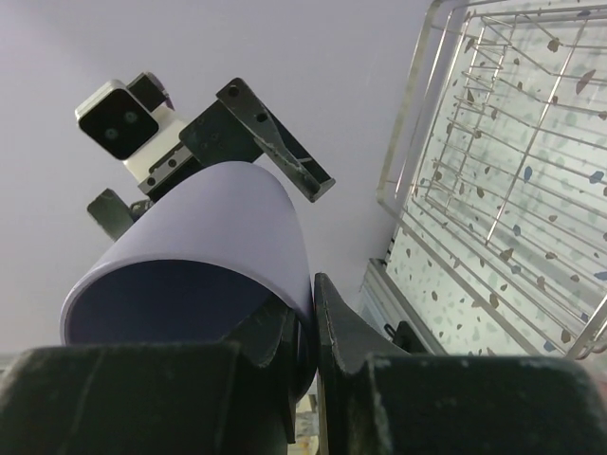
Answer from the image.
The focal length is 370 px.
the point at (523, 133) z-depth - 48.6 centimetres
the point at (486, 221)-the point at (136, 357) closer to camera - the point at (136, 357)
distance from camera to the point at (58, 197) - 64.9 centimetres
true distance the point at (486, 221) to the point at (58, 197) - 70.9 centimetres
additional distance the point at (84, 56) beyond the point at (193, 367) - 53.1 centimetres
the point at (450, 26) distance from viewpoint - 66.1 centimetres
